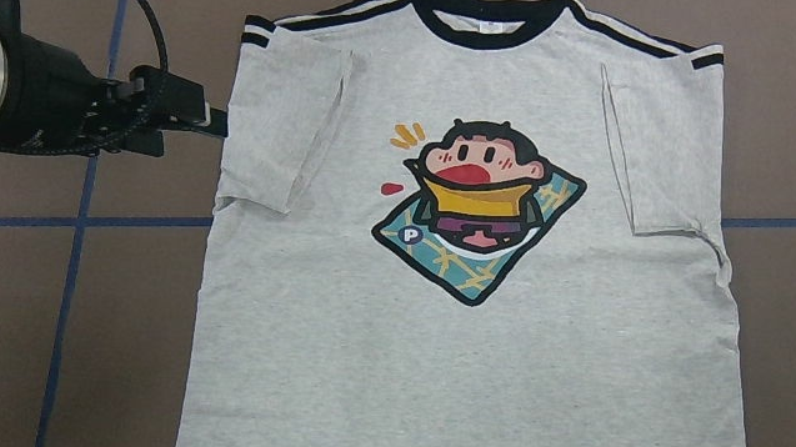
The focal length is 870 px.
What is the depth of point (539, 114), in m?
0.94
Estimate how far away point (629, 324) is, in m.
0.86
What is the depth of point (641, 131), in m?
0.93
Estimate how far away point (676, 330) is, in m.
0.86
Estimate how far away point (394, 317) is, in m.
0.86
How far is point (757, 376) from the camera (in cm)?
84.5
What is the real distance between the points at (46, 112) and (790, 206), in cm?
68.8
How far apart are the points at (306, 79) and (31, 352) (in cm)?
39.6
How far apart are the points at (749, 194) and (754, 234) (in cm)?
4.7
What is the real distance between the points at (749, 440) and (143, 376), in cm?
57.7
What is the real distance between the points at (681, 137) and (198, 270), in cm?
52.0
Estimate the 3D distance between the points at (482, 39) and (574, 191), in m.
0.21
